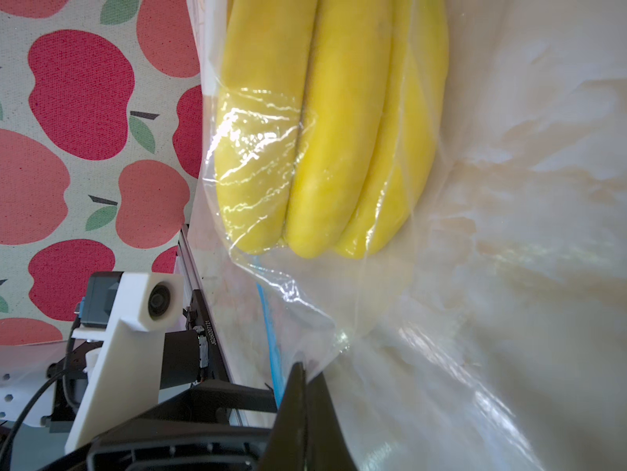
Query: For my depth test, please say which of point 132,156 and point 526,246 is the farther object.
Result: point 132,156
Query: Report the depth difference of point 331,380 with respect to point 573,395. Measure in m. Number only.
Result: 0.081
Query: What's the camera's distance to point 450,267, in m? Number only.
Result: 0.117
